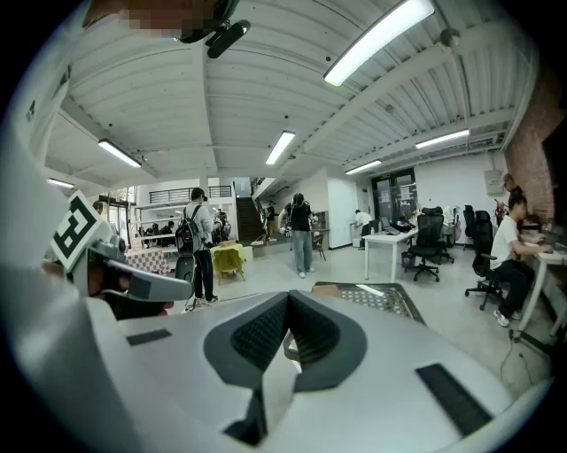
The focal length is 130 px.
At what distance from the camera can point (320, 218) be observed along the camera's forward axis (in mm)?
4449

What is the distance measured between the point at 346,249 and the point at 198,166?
16.725 ft

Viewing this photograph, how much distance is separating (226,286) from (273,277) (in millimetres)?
927

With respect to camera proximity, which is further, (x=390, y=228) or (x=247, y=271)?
(x=247, y=271)

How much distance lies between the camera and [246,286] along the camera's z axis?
7.443ft

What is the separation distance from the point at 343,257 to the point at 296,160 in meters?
2.86

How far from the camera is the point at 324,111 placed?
176.5cm

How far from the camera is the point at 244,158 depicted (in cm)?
329.2

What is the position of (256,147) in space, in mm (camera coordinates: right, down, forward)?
(-678, -1697, 2616)

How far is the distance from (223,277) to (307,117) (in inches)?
139.35

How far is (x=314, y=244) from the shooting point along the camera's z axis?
10.701ft

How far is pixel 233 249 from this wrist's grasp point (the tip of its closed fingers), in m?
2.51

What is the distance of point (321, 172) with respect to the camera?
168.18 inches

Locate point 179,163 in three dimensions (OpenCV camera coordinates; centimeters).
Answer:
(-282.0, -163.3, 274.5)

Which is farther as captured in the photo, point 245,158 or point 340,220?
point 340,220

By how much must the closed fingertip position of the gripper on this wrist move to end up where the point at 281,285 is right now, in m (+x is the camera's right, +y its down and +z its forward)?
(-0.110, 0.999, 2.149)

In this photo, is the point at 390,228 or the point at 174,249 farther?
the point at 174,249

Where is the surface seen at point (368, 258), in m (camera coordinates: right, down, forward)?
(1.355, 0.552, 2.020)

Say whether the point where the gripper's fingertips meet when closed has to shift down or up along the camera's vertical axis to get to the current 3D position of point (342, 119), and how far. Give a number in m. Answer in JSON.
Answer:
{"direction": "up", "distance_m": 1.775}

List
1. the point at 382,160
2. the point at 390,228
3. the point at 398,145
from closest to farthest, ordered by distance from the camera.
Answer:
the point at 390,228 < the point at 398,145 < the point at 382,160

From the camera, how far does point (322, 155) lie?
3.44m

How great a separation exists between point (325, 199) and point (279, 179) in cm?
177.2

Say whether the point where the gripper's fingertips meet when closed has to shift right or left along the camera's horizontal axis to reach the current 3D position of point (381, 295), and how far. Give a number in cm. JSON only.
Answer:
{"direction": "right", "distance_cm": 58.6}

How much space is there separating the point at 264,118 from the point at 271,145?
0.93 metres

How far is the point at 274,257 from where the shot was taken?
4038 millimetres

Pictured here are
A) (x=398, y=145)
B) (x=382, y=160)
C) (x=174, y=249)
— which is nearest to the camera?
(x=398, y=145)

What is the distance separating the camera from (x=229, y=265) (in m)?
2.49
